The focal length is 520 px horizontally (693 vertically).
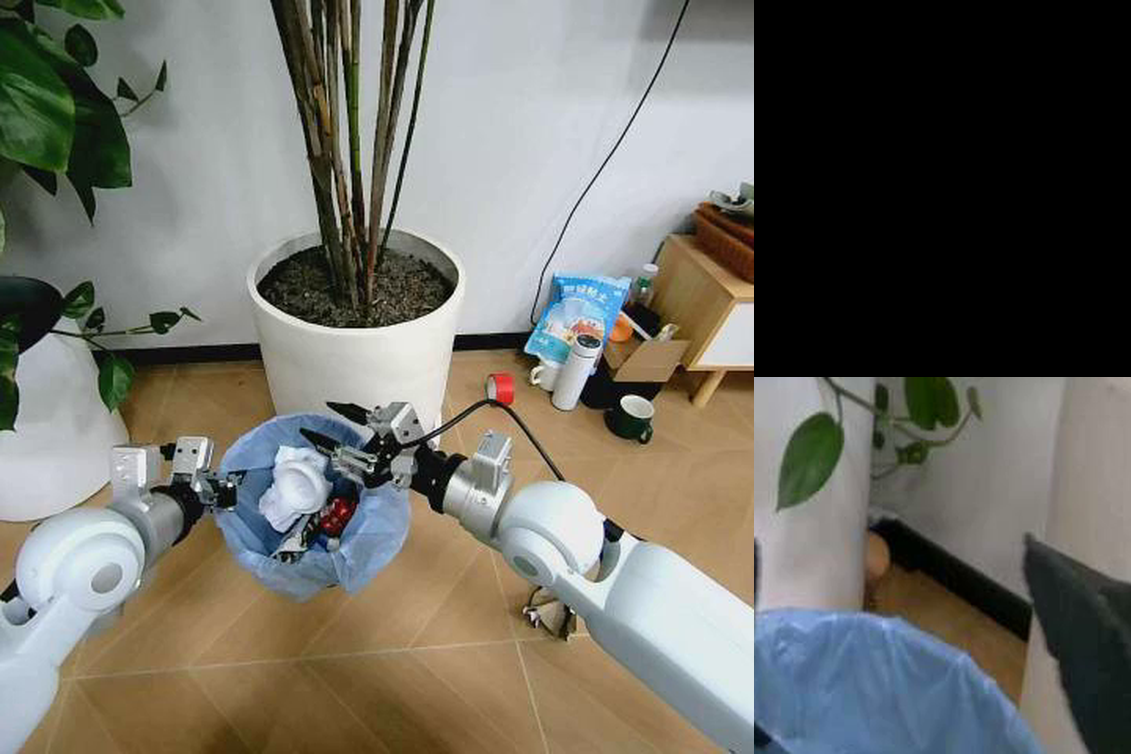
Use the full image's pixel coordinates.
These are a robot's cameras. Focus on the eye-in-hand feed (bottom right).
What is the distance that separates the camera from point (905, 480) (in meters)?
1.166

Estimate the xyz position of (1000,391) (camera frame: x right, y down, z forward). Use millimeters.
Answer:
(100, -235, 964)

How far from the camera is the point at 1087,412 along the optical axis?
1.110ft

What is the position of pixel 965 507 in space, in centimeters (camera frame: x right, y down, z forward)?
(4.2, -8.8, 107.2)

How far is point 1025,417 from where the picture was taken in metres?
0.942

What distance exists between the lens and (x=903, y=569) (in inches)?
46.61

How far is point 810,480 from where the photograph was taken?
0.564 metres

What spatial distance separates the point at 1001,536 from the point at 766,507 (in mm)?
481

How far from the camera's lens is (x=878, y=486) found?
122.8 cm

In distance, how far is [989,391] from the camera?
975 millimetres

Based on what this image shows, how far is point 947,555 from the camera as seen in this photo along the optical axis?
112.1 cm

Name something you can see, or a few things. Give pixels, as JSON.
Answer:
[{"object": "bin", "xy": [876, 727]}]
